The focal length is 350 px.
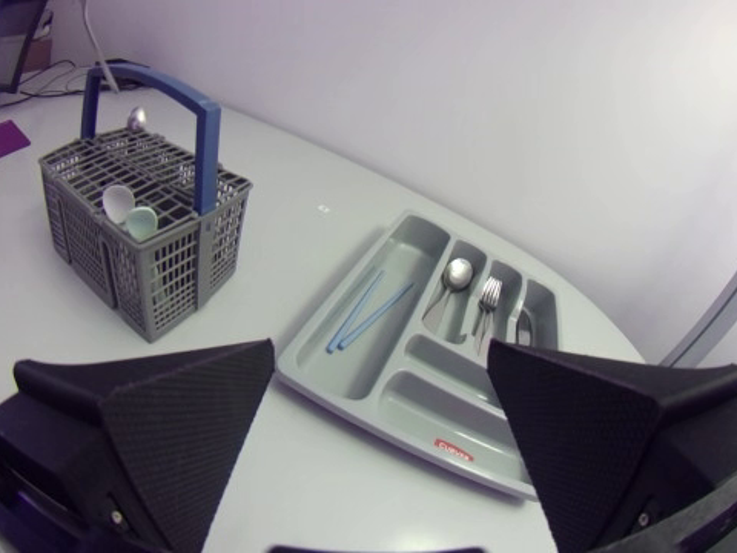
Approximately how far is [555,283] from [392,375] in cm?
52.8

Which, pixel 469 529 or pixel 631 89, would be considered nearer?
pixel 469 529

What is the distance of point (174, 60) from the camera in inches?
32.97

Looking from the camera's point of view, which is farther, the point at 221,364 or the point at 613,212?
the point at 613,212

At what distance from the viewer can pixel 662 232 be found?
0.591 meters

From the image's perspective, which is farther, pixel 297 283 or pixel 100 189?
pixel 297 283

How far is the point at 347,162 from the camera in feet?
2.590

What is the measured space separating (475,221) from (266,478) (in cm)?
68.6

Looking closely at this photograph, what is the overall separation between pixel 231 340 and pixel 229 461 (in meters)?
0.269

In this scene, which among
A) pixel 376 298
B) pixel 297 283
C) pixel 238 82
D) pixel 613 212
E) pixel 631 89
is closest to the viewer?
pixel 297 283

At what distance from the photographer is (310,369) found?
1.081 feet

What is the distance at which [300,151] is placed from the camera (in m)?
0.746

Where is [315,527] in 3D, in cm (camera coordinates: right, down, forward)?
(-4.2, 19.2, 21.4)

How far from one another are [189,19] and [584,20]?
1.065m

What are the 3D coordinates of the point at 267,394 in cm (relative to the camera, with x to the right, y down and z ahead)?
(-9.1, 10.6, 29.5)

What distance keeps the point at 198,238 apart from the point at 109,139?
209mm

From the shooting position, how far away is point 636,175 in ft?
1.853

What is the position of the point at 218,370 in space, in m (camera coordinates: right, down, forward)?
(-0.033, 0.021, 0.071)

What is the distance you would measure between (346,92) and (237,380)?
78.7 cm

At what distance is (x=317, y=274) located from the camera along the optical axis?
445mm

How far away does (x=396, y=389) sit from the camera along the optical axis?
33.1 centimetres

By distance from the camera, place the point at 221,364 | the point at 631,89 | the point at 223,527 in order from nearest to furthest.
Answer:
the point at 221,364
the point at 223,527
the point at 631,89

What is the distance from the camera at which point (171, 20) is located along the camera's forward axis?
30.17 inches
